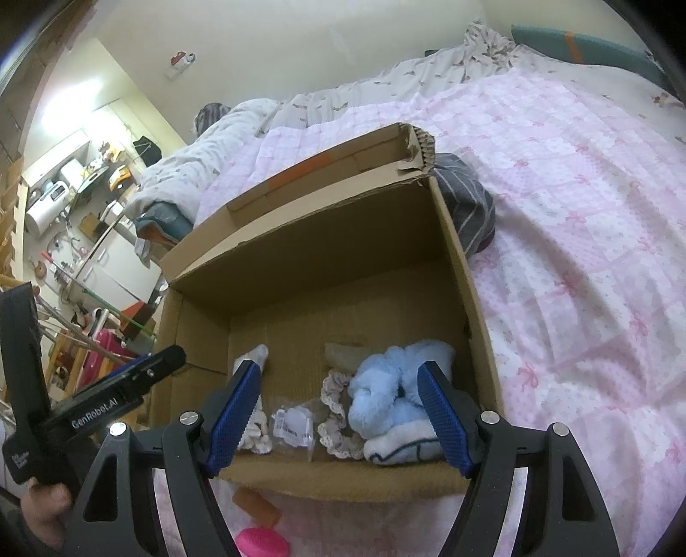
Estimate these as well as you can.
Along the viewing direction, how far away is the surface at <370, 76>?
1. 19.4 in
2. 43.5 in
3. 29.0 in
2
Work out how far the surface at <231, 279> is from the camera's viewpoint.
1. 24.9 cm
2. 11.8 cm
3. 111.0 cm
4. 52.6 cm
1
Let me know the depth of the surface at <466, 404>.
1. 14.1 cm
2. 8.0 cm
2
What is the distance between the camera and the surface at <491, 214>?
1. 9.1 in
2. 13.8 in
1
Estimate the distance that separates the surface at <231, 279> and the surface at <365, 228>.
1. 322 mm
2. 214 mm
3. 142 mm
3
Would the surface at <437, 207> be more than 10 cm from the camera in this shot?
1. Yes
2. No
1
